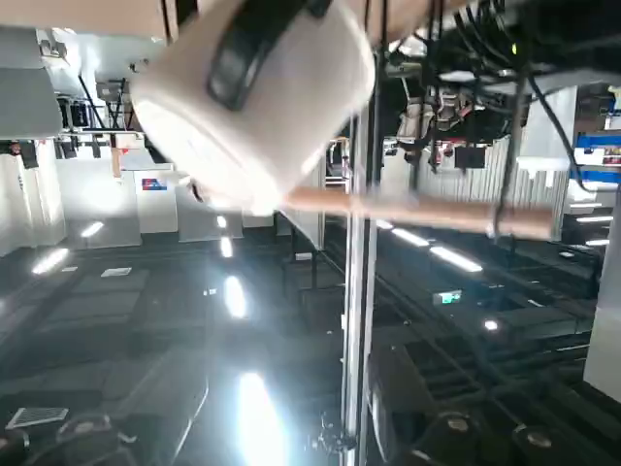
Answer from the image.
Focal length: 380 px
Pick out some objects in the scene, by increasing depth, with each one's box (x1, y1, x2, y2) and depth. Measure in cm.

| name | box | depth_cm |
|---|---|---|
| ceiling light | [483, 319, 499, 331] | 453.1 |
| green exit sign | [433, 290, 462, 305] | 462.0 |
| ceiling light | [224, 276, 246, 318] | 543.0 |
| ceiling light | [430, 247, 482, 273] | 579.5 |
| ceiling light | [32, 249, 69, 275] | 617.2 |
| ceiling light | [81, 221, 104, 238] | 646.2 |
| ceiling light | [392, 228, 429, 247] | 668.4 |
| ceiling light | [220, 237, 233, 258] | 713.4 |

